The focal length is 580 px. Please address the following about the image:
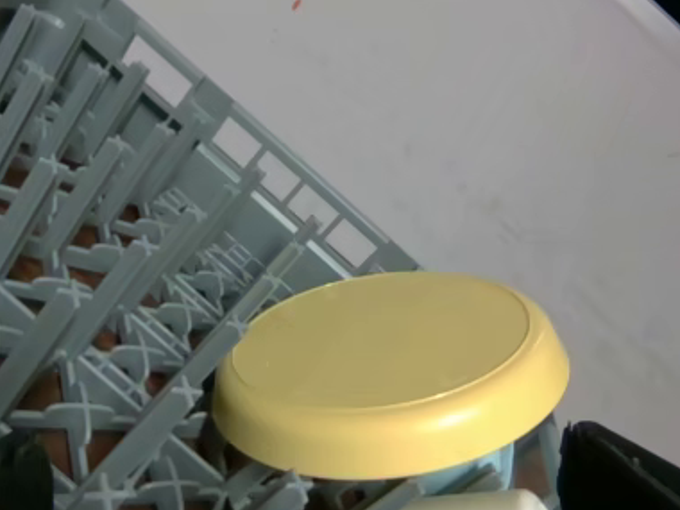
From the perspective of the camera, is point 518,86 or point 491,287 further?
point 518,86

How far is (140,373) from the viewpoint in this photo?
0.967 feet

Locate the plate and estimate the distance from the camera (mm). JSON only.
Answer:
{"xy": [394, 373], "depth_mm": 264}

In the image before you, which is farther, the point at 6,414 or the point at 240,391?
the point at 240,391

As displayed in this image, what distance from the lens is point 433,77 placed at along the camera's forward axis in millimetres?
571

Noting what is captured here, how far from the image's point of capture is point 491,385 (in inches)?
9.71

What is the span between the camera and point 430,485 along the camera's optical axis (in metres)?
0.341

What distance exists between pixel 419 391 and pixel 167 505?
122mm

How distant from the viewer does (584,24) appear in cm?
53.9

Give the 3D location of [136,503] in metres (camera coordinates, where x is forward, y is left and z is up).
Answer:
(0.251, 0.090, -0.110)

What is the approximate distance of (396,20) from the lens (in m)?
0.560

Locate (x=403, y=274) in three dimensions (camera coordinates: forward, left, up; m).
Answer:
(0.380, -0.040, -0.013)

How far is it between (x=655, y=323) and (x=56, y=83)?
0.604 m

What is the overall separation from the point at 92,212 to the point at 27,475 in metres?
0.304

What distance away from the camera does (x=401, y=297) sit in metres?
0.345

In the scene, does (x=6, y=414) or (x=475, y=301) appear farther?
(x=475, y=301)

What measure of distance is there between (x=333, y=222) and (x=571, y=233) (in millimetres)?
276

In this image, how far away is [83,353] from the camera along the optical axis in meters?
0.278
